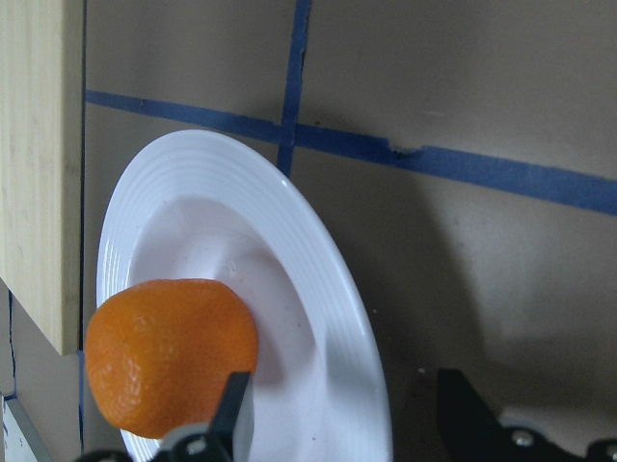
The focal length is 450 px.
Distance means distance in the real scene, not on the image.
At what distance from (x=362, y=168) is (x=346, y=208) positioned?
0.058 ft

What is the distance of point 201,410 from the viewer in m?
0.187

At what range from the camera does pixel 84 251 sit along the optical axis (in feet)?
1.265

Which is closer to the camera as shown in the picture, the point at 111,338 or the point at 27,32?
the point at 111,338

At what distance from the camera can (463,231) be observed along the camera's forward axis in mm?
151

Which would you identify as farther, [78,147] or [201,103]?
[78,147]

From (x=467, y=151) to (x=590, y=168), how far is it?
3.6 cm

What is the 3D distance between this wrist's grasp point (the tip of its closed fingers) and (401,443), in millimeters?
39

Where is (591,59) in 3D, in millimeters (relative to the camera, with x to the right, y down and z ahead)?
(77, -47, 122)

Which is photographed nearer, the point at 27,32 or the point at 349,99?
the point at 349,99

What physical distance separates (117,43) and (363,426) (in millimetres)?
290

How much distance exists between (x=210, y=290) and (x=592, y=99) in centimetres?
16.4

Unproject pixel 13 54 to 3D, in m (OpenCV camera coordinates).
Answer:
(-0.283, -0.168, 0.423)

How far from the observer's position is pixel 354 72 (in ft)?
0.573

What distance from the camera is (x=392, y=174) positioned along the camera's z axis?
6.59 inches

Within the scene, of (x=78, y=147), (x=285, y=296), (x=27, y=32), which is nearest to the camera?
(x=285, y=296)

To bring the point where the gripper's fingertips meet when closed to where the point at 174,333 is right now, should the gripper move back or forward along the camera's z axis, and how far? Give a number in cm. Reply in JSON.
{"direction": "forward", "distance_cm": 2.1}

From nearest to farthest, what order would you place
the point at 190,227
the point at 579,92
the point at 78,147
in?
1. the point at 579,92
2. the point at 190,227
3. the point at 78,147

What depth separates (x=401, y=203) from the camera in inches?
6.54

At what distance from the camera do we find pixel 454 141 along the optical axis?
0.493ft

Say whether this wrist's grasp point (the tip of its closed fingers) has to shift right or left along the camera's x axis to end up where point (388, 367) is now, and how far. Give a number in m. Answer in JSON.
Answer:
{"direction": "right", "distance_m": 0.019}

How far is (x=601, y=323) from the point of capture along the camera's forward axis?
0.416ft

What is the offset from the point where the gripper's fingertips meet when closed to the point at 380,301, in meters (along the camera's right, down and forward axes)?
(0.016, -0.030, 0.016)

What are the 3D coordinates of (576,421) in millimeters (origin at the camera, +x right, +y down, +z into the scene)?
(80, 57, 133)

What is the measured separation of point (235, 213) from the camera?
0.188 metres

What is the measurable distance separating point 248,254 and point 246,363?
0.051m

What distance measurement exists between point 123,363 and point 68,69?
0.271 meters
